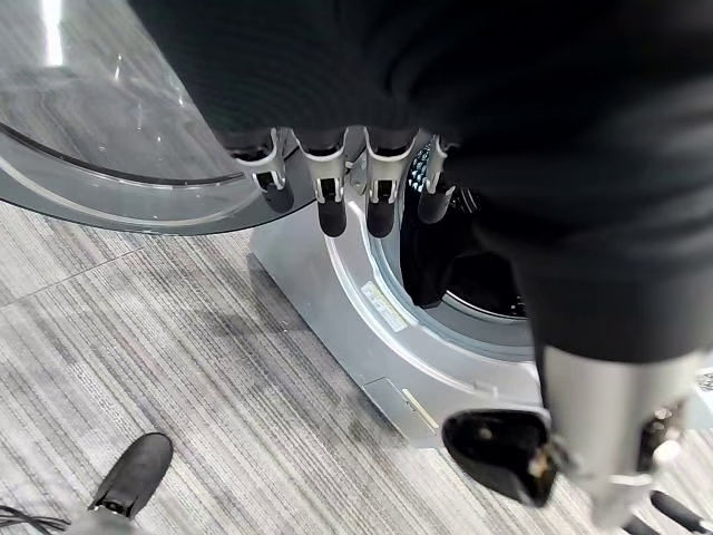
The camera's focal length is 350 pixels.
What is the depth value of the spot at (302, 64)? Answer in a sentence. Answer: The spot at (302, 64) lies at roughly 7.0 cm from the camera.
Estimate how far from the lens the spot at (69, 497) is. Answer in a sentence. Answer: From the lens, the spot at (69, 497) is about 45.5 cm away.
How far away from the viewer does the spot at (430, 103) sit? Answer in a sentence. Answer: The spot at (430, 103) lies at roughly 6.4 cm from the camera.
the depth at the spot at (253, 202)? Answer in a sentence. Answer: The depth of the spot at (253, 202) is 40.3 cm.
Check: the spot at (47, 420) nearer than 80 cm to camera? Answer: Yes
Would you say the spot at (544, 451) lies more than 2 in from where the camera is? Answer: Yes
